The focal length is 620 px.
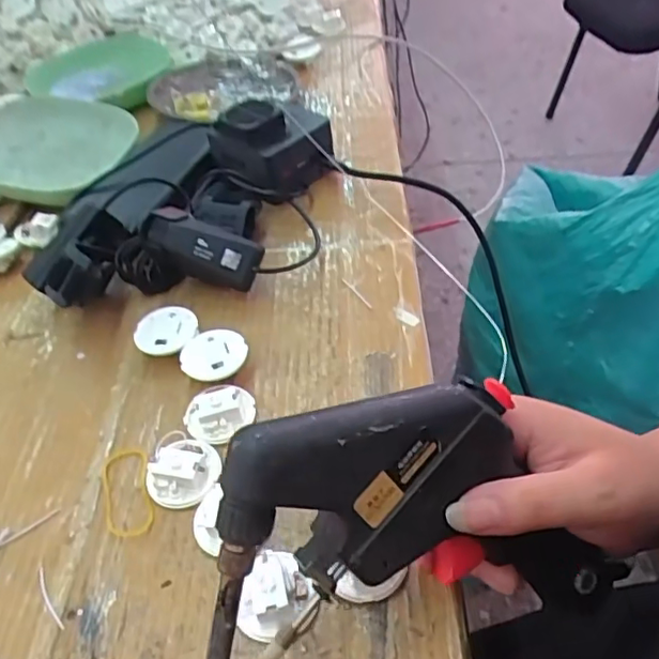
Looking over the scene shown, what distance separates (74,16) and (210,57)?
21.9cm

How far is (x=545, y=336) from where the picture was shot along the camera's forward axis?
731 millimetres

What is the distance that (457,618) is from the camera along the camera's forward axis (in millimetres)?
265

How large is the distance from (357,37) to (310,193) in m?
0.31

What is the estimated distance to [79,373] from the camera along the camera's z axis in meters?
0.39

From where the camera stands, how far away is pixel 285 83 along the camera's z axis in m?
0.62

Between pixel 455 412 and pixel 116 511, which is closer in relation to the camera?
pixel 455 412

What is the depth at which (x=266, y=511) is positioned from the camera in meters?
0.21

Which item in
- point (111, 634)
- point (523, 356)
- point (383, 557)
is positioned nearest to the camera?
point (383, 557)

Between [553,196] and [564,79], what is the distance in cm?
155.1

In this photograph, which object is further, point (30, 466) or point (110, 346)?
point (110, 346)

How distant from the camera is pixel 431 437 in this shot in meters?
0.23

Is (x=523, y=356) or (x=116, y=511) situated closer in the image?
(x=116, y=511)

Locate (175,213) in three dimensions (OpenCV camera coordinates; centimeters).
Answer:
(-10.0, -7.6, 40.4)

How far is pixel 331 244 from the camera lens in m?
0.46

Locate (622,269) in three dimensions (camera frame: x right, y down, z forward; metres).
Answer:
(0.301, -0.062, 0.637)

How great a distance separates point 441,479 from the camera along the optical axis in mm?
233

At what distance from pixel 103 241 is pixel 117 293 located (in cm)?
3.9

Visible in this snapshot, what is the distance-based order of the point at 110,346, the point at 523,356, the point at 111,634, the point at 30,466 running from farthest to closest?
1. the point at 523,356
2. the point at 110,346
3. the point at 30,466
4. the point at 111,634

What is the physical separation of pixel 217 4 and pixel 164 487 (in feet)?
2.20

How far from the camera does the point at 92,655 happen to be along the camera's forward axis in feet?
0.89

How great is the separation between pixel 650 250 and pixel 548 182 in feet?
0.93

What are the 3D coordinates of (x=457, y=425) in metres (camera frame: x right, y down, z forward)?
(0.048, 0.036, 0.233)
